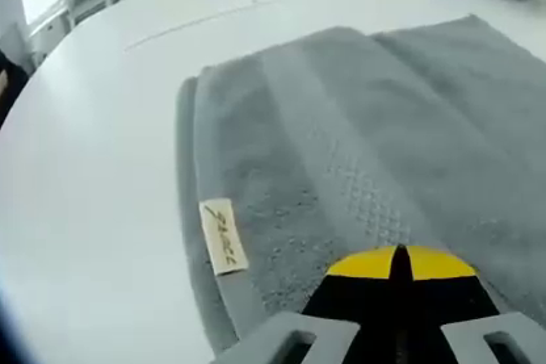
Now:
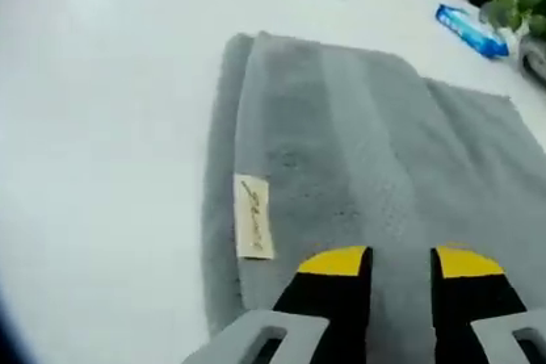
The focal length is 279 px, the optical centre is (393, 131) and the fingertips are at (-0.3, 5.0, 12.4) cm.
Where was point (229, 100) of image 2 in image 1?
[184, 141]
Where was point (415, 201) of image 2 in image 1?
[382, 161]
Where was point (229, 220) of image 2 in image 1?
[203, 245]
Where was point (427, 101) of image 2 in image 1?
[379, 56]
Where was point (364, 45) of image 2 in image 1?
[306, 32]
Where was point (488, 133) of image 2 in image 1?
[456, 61]
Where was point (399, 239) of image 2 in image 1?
[370, 211]
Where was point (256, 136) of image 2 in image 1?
[211, 161]
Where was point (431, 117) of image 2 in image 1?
[387, 70]
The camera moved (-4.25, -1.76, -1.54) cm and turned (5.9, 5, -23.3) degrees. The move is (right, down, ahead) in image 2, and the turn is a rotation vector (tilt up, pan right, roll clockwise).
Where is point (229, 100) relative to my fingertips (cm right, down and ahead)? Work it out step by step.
In image 1: (184, 141)
Lens distortion: too large to triangulate
Depth by eye ≈ 15.3 cm
Right of the camera ≈ -10.4 cm
Down from the camera ≈ -2.0 cm
Offset = (right, down, depth) − fingertips = (-10.4, -2.0, 15.3) − (-0.3, 5.0, 12.4) = (-10.1, -7.0, 2.9) cm
Would closing now pinch that exact spot? no
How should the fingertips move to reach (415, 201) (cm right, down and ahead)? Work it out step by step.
In image 1: (382, 161)
Lens distortion: small
Corrected for the turn = (382, 161) rotated by (-5.9, -5, 23.3) degrees = (341, 178)
Parallax in x = 341 − 415 = -74 px
Pixels from centre = 341 − 393 = -52 px
Depth = (focal length × move right − pixels from centre × move ahead) / parallax = (279 × (-4.25) − (-52) × (-1.54)) / (-74) = (-1185.75 − 80.08) / (-74) = -1265.83 / (-74) = 17.1 cm
Right of the camera = (x − centre x) × depth / focal length = (415 − 393) × 17.1 / 279 = 1.3 cm
Down from the camera = (y − centre y) × depth / focal length = (201 − 131) × 17.1 / 279 = 4.3 cm
Offset = (right, down, depth) − fingertips = (1.3, 4.3, 17.1) − (-0.3, 5.0, 12.4) = (1.6, -0.7, 4.7) cm
Would closing now pinch that exact spot? no
